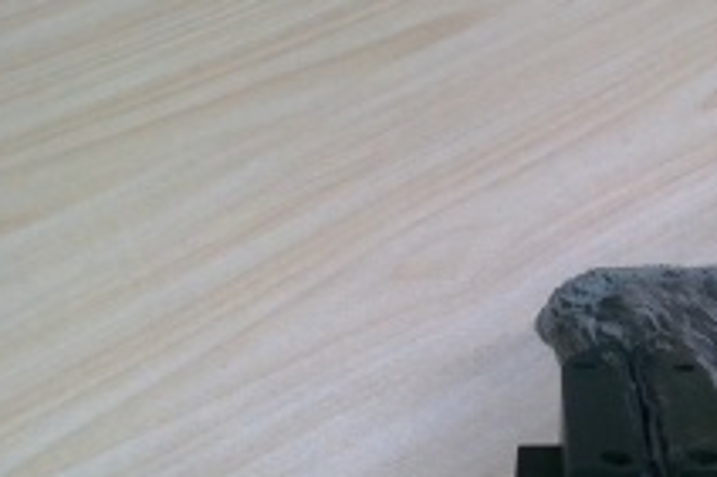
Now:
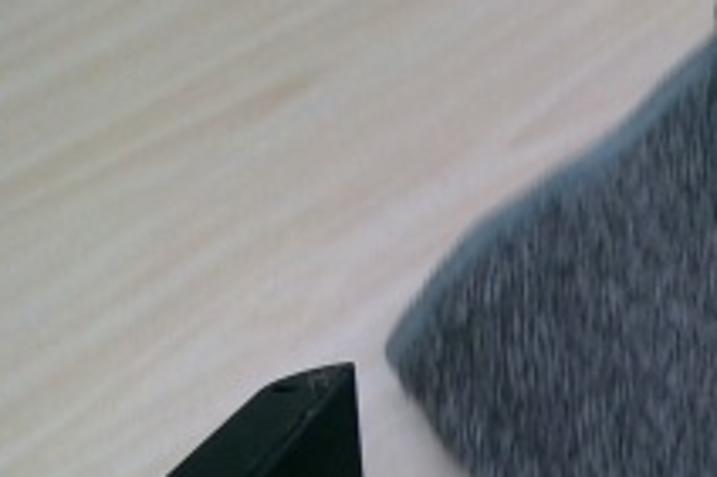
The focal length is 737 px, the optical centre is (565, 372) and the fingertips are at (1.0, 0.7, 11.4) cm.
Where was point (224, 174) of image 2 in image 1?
[367, 111]
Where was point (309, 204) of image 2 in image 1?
[466, 151]
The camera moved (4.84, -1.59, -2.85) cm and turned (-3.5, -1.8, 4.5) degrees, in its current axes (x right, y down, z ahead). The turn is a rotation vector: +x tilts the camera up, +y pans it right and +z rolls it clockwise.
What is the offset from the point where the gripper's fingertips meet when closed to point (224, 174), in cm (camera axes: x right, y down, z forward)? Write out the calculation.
Match in image 1: (367, 111)
Lens distortion: small
Corrected for the turn = (367, 111) rotated by (3.5, 1.8, -4.5) degrees = (365, 78)
Parallax in x = 365 - 224 = 141 px
Pixels from centre = 365 - 565 = -200 px
Depth = (focal length * move right - pixels from centre * move ahead) / parallax = (737 * 4.84 - (-200) * (-2.85)) / 141 = (3567.08 - 570) / 141 = 2997.08 / 141 = 21.3 cm
Right of the camera = (x - centre x) * depth / focal length = (224 - 565) * 21.3 / 737 = -9.9 cm
Down from the camera = (y - centre y) * depth / focal length = (174 - 372) * 21.3 / 737 = -5.7 cm
From the fingertips = (right, down, depth) - fingertips = (-9.9, -5.7, 21.3) - (1.0, 0.7, 11.4) = (-10.9, -6.4, 9.9) cm
Between the fingers? no
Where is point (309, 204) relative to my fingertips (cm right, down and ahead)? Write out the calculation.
Match in image 1: (466, 151)
Lens distortion: small
Corrected for the turn = (466, 151) rotated by (3.5, 1.8, -4.5) degrees = (469, 110)
Parallax in x = 469 - 309 = 160 px
Pixels from centre = 469 - 565 = -96 px
Depth = (focal length * move right - pixels from centre * move ahead) / parallax = (737 * 4.84 - (-96) * (-2.85)) / 160 = (3567.08 - 273.6) / 160 = 3293.48 / 160 = 20.6 cm
Right of the camera = (x - centre x) * depth / focal length = (309 - 565) * 20.6 / 737 = -7.2 cm
Down from the camera = (y - centre y) * depth / focal length = (204 - 372) * 20.6 / 737 = -4.7 cm
From the fingertips = (right, down, depth) - fingertips = (-7.2, -4.7, 20.6) - (1.0, 0.7, 11.4) = (-8.2, -5.4, 9.2) cm
Between the fingers? no
